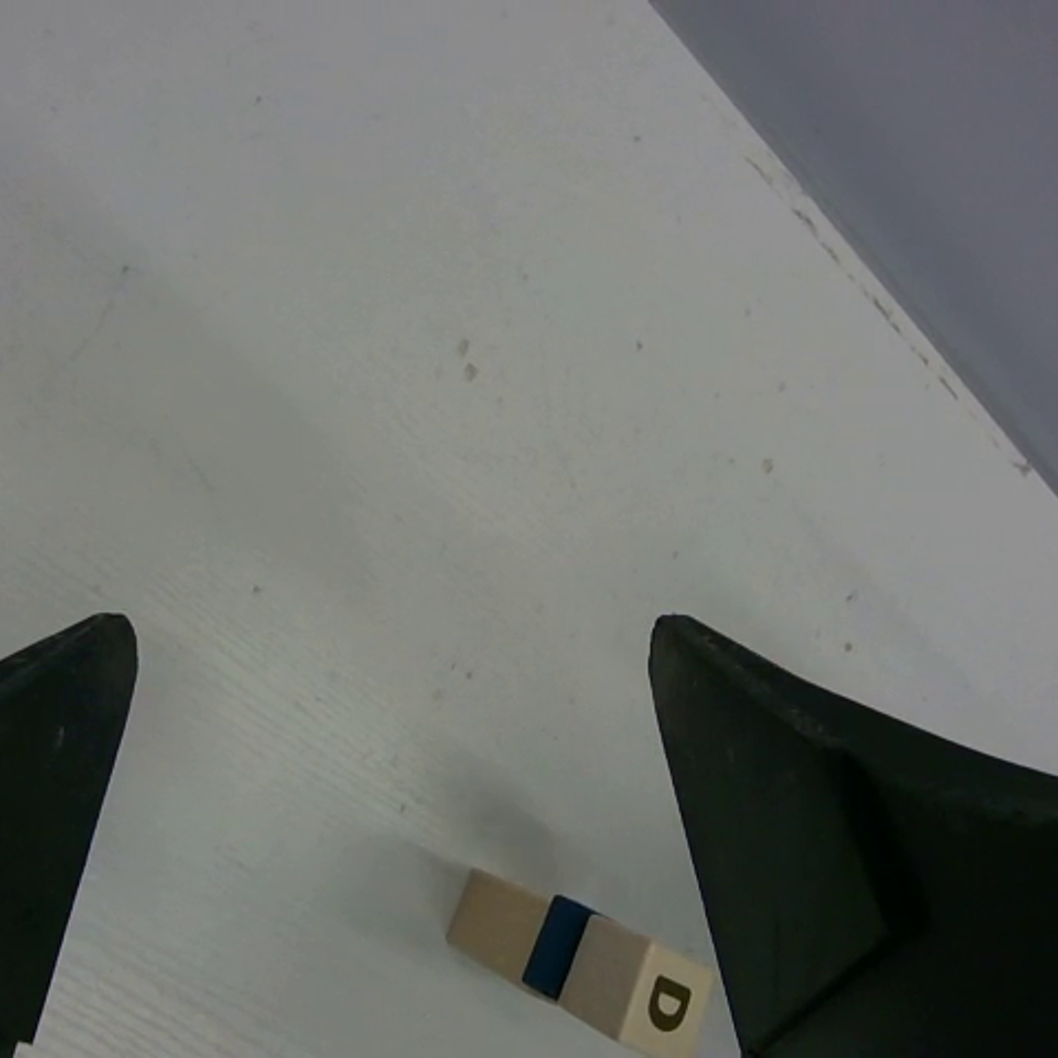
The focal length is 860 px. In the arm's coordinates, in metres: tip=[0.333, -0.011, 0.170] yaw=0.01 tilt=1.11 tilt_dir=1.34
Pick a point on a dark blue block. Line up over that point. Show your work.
Dark blue block: at (552, 959)
Going straight down, the gripper lands at: (176, 699)
Offset right in the image ≈ 0.118 m
Offset up in the image ≈ -0.087 m
Image right, in the arm's axes = (cos(yaw), sin(yaw)) = (cos(0.01), sin(0.01)) = (1.000, 0.010)
Image up, in the arm's axes = (-sin(yaw), cos(yaw)) = (-0.010, 1.000)
Move = offset right × image right + offset up × image up = 0.118 × (1.000, 0.010) + (-0.087) × (-0.010, 1.000) = (0.119, -0.086) m
Goal = tip + move = (0.333, -0.011) + (0.119, -0.086) = (0.452, -0.097) m
Length of the move = √(0.119² + (-0.086)²) = 0.147 m
Lined up already (within 0.02 m)? 0.147 ≥ 0.02, so no
